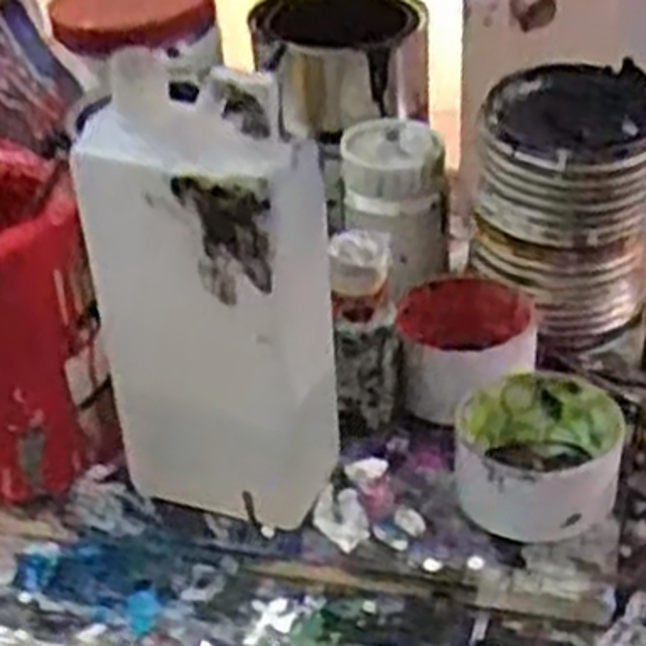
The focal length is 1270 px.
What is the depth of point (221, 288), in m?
0.56
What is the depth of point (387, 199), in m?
0.73
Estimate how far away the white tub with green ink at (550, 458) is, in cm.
64.4
